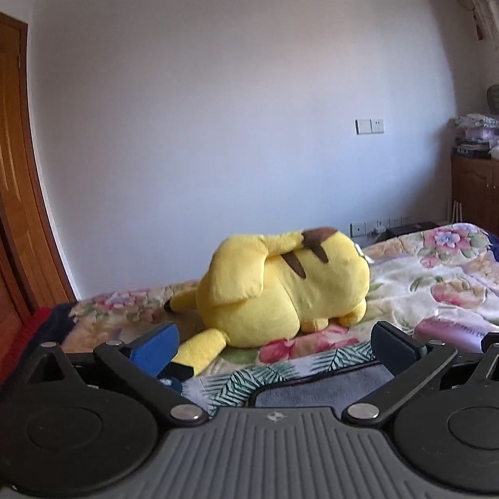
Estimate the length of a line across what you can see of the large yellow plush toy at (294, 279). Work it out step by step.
Actual size ≈ 38.7 cm
Opposite edges: (198, 310), (366, 257)
Apparent size = √((366 - 198)² + (310 - 257)²) = 176 px
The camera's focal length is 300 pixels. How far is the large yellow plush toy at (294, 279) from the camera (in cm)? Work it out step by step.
Depth = focal length · actual size / apparent size = 300 · 38.7 / 176 = 66.0 cm
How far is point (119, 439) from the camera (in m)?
0.046
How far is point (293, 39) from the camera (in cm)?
131.6
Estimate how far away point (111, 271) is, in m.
1.637
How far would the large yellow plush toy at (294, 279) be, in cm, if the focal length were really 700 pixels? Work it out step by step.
Depth = focal length · actual size / apparent size = 700 · 38.7 / 176 = 153.9 cm
